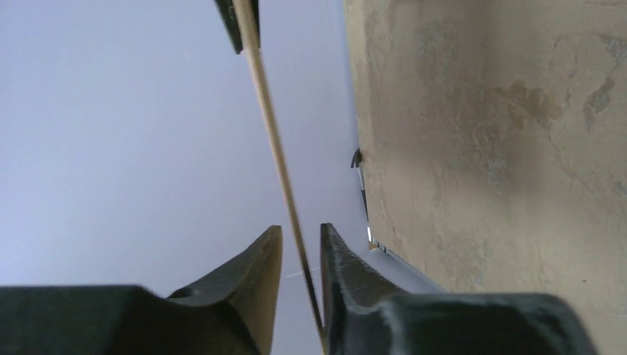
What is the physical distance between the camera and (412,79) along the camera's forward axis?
18.10 inches

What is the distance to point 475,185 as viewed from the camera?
392 mm

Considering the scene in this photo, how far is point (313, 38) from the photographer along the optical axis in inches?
24.80

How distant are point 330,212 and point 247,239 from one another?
19.1 cm

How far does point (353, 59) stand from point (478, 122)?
1.061 feet

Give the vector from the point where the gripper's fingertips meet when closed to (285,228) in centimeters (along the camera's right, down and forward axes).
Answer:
(-6.5, 7.9, 54.9)

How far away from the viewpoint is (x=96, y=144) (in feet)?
1.855

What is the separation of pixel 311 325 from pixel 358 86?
0.450 meters

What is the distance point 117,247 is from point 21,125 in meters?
0.263

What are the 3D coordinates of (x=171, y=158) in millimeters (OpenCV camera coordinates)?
(-279, -42, 602)

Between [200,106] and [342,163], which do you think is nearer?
[200,106]

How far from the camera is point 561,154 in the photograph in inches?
11.23

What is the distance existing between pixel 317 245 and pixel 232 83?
38.9 cm

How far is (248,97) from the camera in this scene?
2.025 feet

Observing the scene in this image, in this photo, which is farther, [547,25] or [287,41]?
[287,41]

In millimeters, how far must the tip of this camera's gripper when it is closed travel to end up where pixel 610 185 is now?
268

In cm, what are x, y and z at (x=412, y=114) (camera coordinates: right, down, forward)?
(14.3, -10.0, 47.8)

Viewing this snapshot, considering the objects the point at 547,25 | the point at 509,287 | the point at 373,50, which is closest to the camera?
the point at 547,25

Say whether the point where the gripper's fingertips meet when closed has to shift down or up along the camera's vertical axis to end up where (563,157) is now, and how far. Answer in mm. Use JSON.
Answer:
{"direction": "up", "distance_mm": 46}

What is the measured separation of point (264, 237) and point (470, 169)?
13.52 inches

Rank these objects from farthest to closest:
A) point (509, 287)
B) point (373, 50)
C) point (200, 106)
point (200, 106) → point (373, 50) → point (509, 287)

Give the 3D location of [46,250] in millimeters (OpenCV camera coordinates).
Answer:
(-505, 130, 585)

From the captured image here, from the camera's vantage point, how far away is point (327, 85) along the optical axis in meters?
0.658

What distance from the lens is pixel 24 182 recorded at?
0.552 m

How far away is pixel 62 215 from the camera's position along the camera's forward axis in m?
0.579

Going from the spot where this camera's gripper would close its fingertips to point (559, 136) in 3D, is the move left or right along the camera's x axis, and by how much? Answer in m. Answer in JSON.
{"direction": "right", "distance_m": 0.226}
